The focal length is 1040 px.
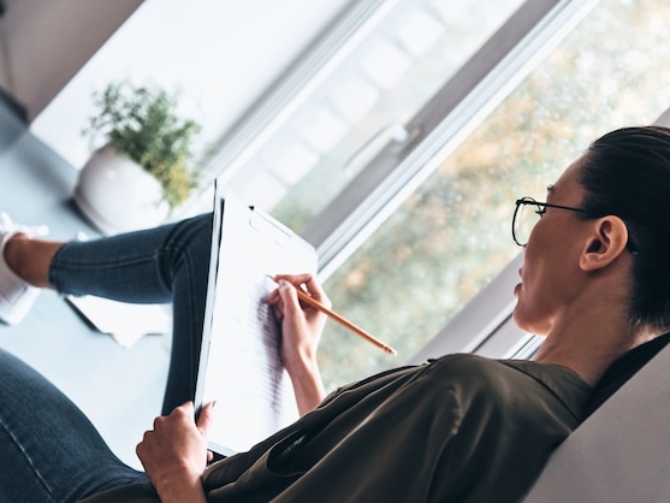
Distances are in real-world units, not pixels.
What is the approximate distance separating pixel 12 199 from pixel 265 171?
0.57 meters

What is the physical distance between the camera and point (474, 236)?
1.94 metres

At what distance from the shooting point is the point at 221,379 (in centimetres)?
127

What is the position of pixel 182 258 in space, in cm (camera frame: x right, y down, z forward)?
(-22, 1, 147)

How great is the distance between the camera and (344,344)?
1978 millimetres

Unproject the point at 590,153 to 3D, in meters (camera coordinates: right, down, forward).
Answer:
(0.30, -0.11, 1.20)

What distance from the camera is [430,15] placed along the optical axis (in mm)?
2098

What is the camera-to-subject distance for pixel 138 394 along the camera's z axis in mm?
1722

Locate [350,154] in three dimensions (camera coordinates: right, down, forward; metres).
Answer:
(0.03, -0.20, 2.12)

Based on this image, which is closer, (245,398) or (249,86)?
(245,398)

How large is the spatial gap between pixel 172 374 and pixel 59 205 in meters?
0.65

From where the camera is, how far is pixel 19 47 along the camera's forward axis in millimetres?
2139

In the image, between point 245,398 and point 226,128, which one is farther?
point 226,128

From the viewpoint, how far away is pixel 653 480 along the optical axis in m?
0.79

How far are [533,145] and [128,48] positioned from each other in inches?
31.6

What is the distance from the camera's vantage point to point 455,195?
198cm

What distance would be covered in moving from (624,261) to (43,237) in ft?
3.29

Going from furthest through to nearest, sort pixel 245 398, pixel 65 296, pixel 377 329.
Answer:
pixel 377 329 → pixel 65 296 → pixel 245 398

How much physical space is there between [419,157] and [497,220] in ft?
0.63

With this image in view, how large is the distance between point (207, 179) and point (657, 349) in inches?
49.1

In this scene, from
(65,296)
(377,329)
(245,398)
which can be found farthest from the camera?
(377,329)

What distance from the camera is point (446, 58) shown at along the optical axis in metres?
2.09
